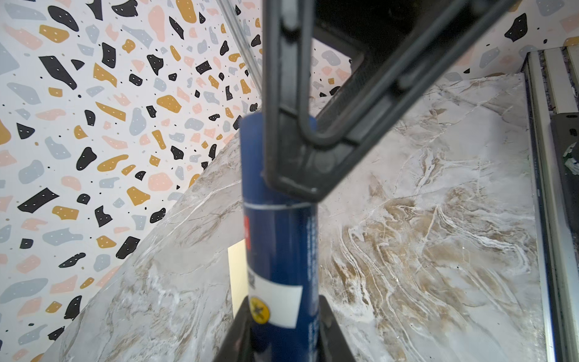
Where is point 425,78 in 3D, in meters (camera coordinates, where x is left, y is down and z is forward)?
(-0.028, -0.020, 0.044)

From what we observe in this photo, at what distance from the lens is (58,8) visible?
1.356ft

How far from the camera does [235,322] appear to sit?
2.62 inches

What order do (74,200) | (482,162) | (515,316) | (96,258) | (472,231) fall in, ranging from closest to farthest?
(515,316) < (472,231) < (482,162) < (74,200) < (96,258)

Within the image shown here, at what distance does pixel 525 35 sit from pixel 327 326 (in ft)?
2.260

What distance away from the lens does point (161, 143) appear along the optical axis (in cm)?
57.7

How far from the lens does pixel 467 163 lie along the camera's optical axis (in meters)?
0.340

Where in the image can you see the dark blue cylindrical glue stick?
[277,246]

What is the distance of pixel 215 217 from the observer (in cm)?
48.3

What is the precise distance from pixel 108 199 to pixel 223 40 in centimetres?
55.8

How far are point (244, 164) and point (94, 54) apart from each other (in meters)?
0.622

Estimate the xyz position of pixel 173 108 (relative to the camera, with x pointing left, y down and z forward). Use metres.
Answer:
(0.330, -0.190, 0.593)

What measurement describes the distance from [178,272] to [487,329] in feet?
1.577

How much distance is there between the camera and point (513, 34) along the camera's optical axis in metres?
0.453

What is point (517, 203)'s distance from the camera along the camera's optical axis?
0.906 feet

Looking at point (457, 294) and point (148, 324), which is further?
point (148, 324)

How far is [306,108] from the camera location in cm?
4.5

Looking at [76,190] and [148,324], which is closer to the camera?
[148,324]
